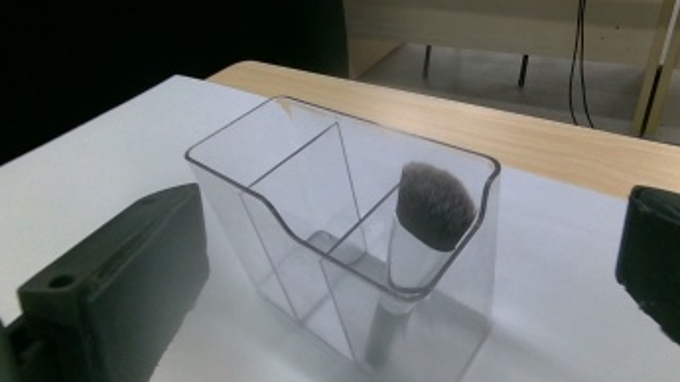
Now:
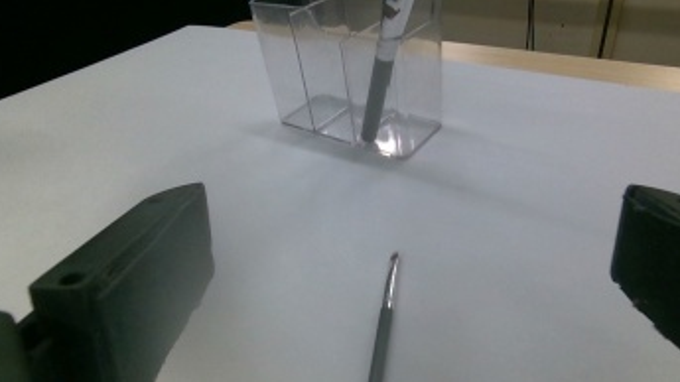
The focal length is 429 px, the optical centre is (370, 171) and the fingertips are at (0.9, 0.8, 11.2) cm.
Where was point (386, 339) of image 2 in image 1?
out of view
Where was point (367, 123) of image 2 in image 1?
[372, 351]
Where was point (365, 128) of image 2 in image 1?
[370, 355]
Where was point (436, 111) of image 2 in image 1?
[485, 300]
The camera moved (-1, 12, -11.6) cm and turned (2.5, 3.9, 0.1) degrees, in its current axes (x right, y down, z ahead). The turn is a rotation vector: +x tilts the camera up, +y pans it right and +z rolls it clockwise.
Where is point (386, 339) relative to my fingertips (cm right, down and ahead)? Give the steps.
In image 1: out of view, so can't triangulate
Depth ≈ 18.6 cm
Right of the camera = (x - centre x) * depth / focal length = (386 - 370) * 18.6 / 429 = 0.7 cm
Down from the camera = (y - centre y) * depth / focal length = (339 - 171) * 18.6 / 429 = 7.3 cm
From the fingertips = (right, down, depth) - fingertips = (0.7, 7.3, 18.6) - (0.9, 0.8, 11.2) = (-0.2, 6.5, 7.4) cm
Between the fingers? no
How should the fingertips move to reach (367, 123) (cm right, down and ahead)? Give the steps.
In image 1: (372, 351)
Lens distortion: small
With the camera's turn undone = (372, 351) rotated by (-2.5, -3.9, -0.1) degrees = (343, 374)
Parallax in y = 374 - 123 = 251 px
Pixels from centre = 374 - 171 = 203 px
Depth = (focal length * move down - pixels from centre * move ahead) / parallax = (429 * 12 - 203 * (-11.6)) / 251 = (5148 - (-2354.8)) / 251 = 7502.8 / 251 = 29.9 cm
Right of the camera = (x - centre x) * depth / focal length = (367 - 370) * 29.9 / 429 = -0.2 cm
Down from the camera = (y - centre y) * depth / focal length = (123 - 171) * 29.9 / 429 = -3.3 cm
From the fingertips = (right, down, depth) - fingertips = (-0.2, -3.3, 29.9) - (0.9, 0.8, 11.2) = (-1.1, -4.1, 18.7) cm
Between the fingers? no
